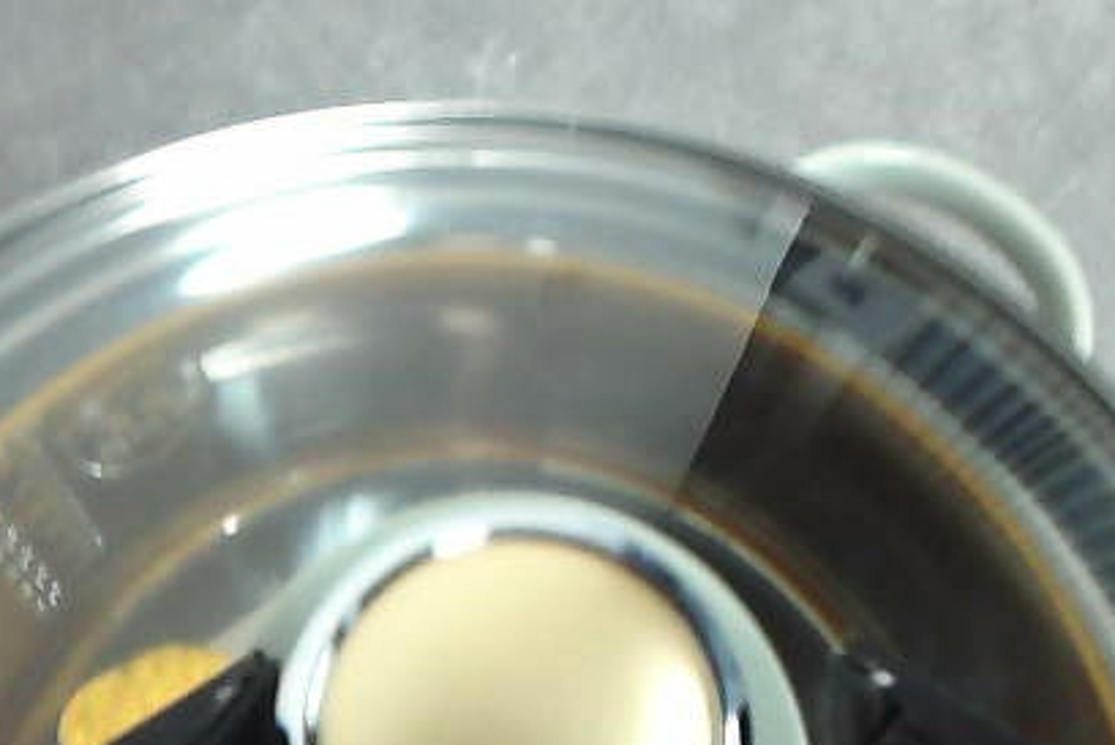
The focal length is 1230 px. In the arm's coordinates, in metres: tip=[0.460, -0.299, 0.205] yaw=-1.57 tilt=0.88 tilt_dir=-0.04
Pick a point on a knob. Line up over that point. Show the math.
Knob: at (516, 738)
Going straight down, the gripper lands at: (556, 688)
Gap right in the image ≈ -0.004 m
Gap up in the image ≈ -0.008 m
Image right, in the arm's axes = (cos(yaw), sin(yaw)) = (cos(-1.57), sin(-1.57)) = (0.001, -1.000)
Image up, in the arm's axes = (-sin(yaw), cos(yaw)) = (1.000, 0.001)
Move = gap right × image right + gap up × image up = -0.004 × (0.001, -1.000) + (-0.008) × (1.000, 0.001) = (-0.008, 0.004) m
New position = tip + move = (0.460, -0.299) + (-0.008, 0.004) = (0.452, -0.295) m
Length of the move = √((-0.008)² + 0.004²) = 0.009 m
Lined up before the move (within 0.02 m)? 0.009 < 0.02, so yes
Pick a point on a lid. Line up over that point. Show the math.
Lid: at (486, 304)
Going straight down, the gripper lands at: (556, 688)
Gap right in the image ≈ -0.010 m
Gap up in the image ≈ 0.093 m
Image right, in the arm's axes = (cos(yaw), sin(yaw)) = (cos(-1.57), sin(-1.57)) = (0.001, -1.000)
Image up, in the arm's axes = (-sin(yaw), cos(yaw)) = (1.000, 0.001)
Move = gap right × image right + gap up × image up = -0.010 × (0.001, -1.000) + 0.093 × (1.000, 0.001) = (0.093, 0.010) m
New position = tip + move = (0.460, -0.299) + (0.093, 0.010) = (0.553, -0.289) m
Length of the move = √(0.093² + 0.010²) = 0.094 m
Lined up before the move (within 0.02 m)? 0.094 ≥ 0.02, so no
